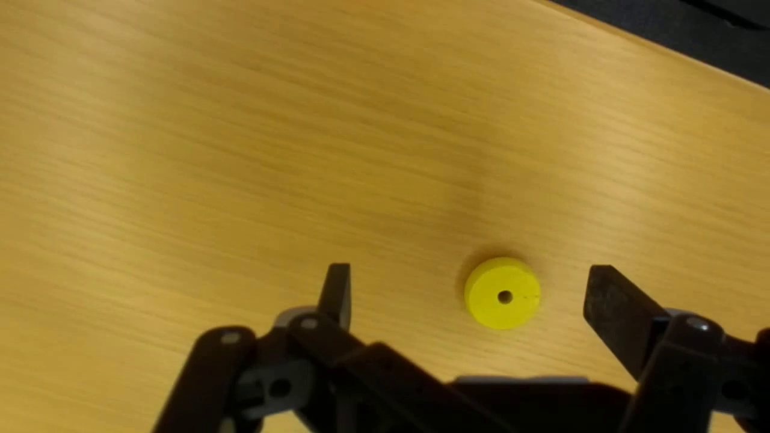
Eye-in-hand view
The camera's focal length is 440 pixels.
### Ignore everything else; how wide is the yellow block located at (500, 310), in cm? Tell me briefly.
To fit around the yellow block located at (500, 310), the fingers should spread 3.8 centimeters.

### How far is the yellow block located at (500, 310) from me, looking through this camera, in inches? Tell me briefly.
Measured from the camera, the yellow block located at (500, 310) is 8.6 inches away.

